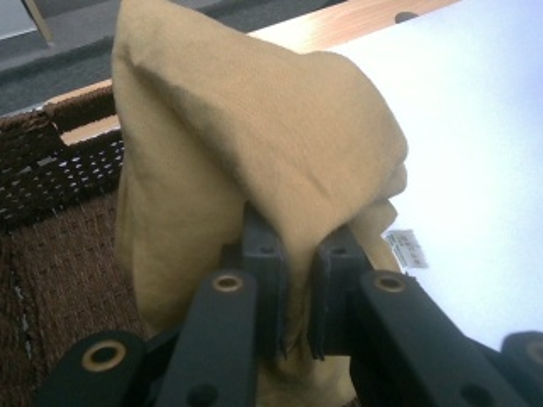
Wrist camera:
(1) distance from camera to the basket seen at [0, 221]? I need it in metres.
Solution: ~0.315 m
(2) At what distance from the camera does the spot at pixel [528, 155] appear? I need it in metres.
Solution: ~0.455 m
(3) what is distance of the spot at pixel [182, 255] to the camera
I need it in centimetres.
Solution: ~11.0 cm
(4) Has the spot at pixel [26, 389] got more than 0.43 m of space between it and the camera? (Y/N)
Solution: N
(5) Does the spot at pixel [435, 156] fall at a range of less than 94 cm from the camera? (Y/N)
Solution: Y
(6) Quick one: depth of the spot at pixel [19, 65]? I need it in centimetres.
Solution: ~120.8 cm
